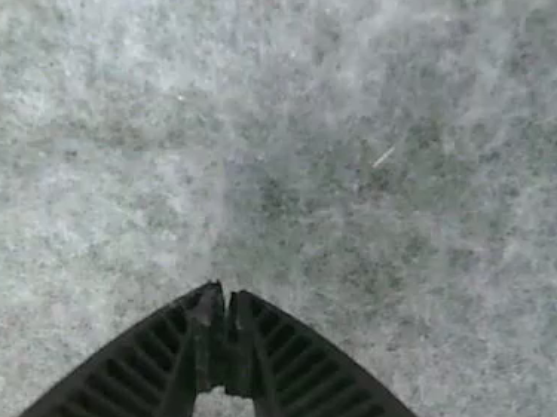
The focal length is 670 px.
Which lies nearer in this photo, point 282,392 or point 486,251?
point 282,392

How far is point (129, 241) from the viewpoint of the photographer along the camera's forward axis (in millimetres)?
128

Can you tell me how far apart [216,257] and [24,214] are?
0.120ft

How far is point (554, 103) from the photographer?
0.127m

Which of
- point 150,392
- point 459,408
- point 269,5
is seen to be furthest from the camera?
point 459,408

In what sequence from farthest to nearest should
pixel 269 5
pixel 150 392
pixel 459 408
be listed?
pixel 459 408 → pixel 269 5 → pixel 150 392

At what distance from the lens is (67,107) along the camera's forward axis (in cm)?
12.2

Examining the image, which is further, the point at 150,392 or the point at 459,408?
the point at 459,408

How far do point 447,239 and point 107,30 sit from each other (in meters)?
0.075

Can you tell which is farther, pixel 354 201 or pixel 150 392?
pixel 354 201

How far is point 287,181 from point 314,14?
3.1 cm

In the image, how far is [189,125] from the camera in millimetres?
124

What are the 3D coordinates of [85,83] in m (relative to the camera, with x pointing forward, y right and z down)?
(0.121, -0.035, -0.023)

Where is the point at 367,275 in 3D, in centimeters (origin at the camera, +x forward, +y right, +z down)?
(13.3, 1.8, 1.3)

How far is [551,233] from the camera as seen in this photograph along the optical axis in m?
0.134

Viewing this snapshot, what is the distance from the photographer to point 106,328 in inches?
5.21

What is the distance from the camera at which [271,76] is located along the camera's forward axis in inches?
4.82

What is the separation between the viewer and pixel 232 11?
0.119m

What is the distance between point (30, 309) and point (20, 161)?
2.9 cm

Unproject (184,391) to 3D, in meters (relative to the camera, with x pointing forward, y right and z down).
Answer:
(0.105, -0.015, 0.029)

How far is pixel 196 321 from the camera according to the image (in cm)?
11.2

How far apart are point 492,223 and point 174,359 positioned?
0.068m
